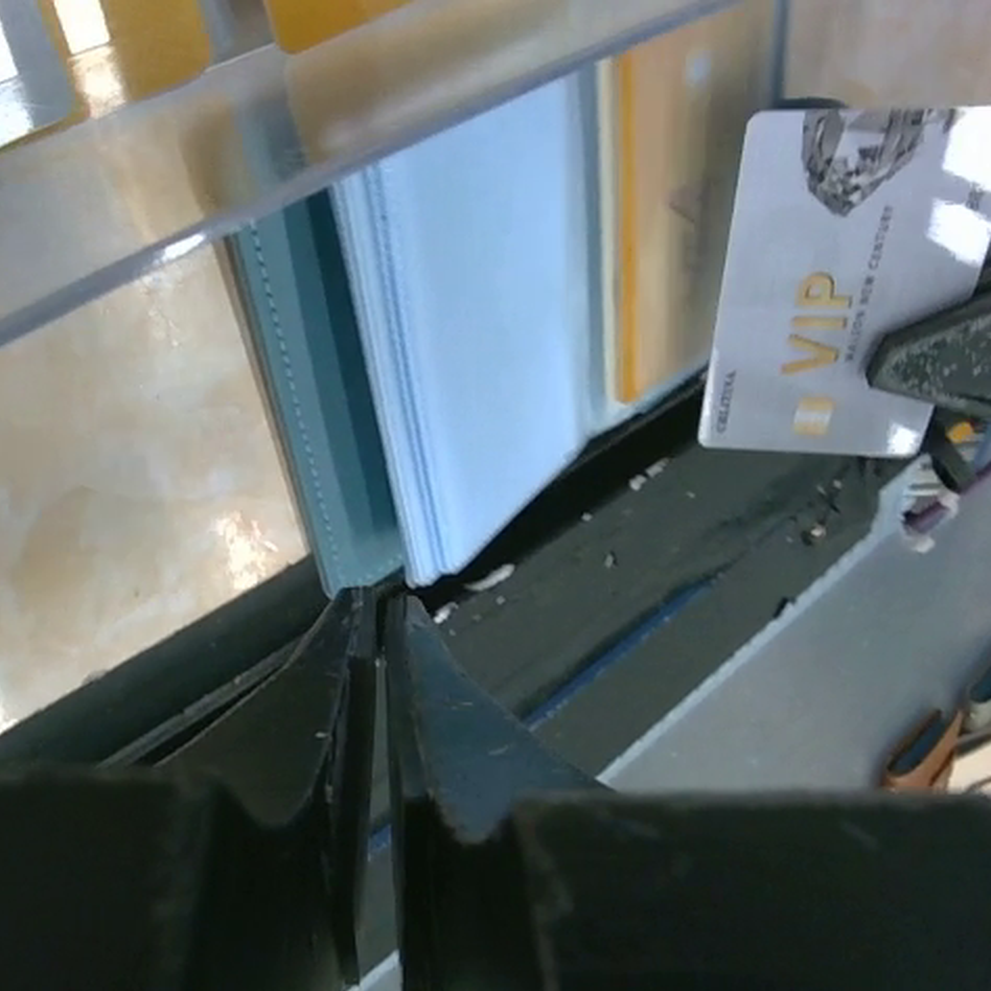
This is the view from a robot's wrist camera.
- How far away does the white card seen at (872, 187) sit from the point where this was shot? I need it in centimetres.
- Maybe 19.3 centimetres.
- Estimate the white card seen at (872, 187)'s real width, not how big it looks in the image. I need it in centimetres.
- The white card seen at (872, 187): about 5.6 centimetres.
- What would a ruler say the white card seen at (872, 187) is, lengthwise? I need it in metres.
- around 0.082 metres
